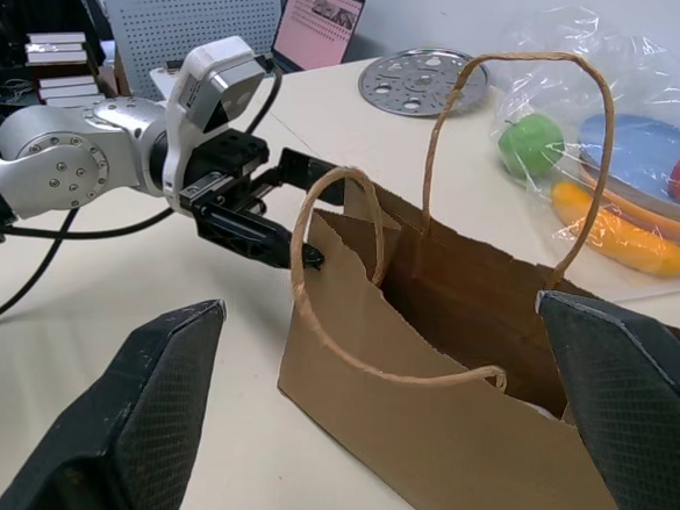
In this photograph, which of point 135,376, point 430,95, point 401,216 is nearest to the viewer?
point 135,376

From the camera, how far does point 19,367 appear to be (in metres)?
0.344

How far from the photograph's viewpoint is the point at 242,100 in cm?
26.9

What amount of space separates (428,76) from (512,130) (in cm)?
25.9

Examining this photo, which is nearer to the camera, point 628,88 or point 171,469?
point 171,469

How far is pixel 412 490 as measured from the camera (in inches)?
10.82

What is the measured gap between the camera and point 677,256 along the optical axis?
0.445 m

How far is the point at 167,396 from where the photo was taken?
0.230 ft

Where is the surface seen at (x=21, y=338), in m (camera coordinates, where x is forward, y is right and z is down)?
(0.362, -0.257, 0.068)

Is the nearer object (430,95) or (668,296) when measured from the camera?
(668,296)

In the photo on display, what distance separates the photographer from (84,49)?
46.61 inches

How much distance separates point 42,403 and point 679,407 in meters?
0.382

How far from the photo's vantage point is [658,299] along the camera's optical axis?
1.378 feet

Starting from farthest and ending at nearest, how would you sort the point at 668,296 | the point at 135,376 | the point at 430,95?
the point at 430,95 → the point at 668,296 → the point at 135,376

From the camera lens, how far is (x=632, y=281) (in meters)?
0.438

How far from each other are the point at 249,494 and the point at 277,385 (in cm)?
7.9

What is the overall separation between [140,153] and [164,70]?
0.901 metres

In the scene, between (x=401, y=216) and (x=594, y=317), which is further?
(x=401, y=216)

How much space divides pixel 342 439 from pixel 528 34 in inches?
21.01

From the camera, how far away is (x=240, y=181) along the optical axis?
296 millimetres

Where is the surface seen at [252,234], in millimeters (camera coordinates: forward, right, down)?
(262, -50, -12)

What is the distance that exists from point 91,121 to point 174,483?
0.937 ft

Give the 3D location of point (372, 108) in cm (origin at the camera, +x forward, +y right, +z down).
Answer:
(69.9, 5.0, -22.3)
